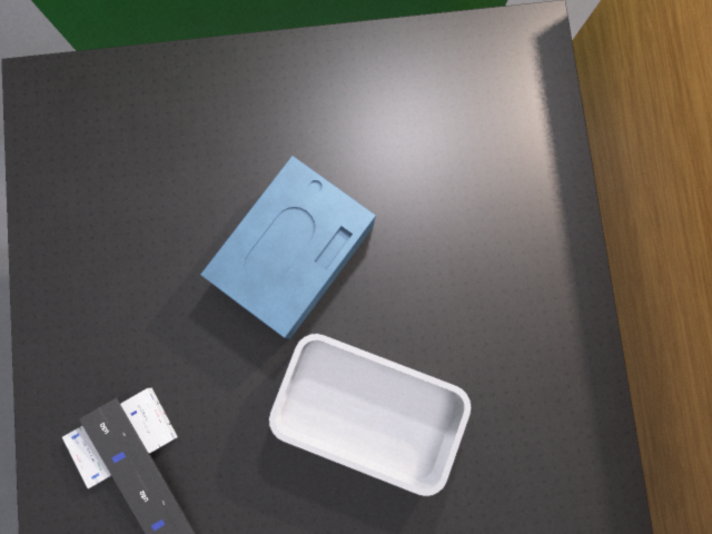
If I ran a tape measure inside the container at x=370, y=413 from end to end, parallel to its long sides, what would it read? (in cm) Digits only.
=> 21.9
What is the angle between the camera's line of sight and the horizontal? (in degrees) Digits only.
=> 82
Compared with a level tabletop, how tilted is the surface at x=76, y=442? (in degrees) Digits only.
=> 0
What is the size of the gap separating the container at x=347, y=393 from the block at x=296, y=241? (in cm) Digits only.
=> 1.8
